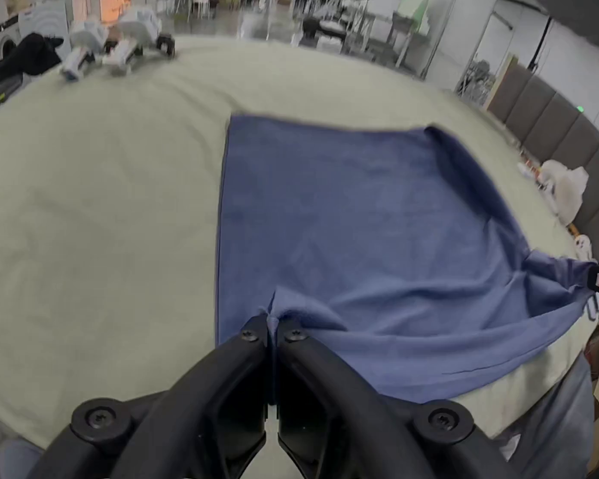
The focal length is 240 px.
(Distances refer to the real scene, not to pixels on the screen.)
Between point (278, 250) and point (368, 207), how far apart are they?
0.417 ft

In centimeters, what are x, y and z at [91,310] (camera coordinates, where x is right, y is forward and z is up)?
(-16.6, 14.5, -6.5)

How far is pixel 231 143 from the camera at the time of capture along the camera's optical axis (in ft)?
0.970

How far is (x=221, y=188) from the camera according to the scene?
24.9 centimetres

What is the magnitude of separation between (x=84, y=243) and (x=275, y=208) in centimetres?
20.1

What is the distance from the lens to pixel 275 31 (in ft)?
9.898

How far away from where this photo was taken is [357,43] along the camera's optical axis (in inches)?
121.64

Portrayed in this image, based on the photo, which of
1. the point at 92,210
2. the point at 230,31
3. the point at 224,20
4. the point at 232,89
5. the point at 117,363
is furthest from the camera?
the point at 224,20

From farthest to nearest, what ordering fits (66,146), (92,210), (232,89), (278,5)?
(278,5)
(232,89)
(66,146)
(92,210)

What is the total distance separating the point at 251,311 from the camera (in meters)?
0.184

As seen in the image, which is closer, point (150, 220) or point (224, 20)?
point (150, 220)

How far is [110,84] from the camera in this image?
13.93 inches

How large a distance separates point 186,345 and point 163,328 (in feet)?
0.074

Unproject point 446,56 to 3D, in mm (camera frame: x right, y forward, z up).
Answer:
(1953, 2132, 2206)

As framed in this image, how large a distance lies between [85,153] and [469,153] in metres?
0.602

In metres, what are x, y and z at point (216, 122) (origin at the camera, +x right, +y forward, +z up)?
(-0.122, 0.321, 0.174)

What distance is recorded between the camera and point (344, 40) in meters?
2.895

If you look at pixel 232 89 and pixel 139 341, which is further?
pixel 232 89

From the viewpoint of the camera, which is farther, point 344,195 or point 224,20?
point 224,20

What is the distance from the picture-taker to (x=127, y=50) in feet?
1.211

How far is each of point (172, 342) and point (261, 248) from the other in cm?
11.1

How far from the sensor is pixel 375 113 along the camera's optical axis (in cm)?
46.7

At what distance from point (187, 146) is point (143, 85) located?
0.274m
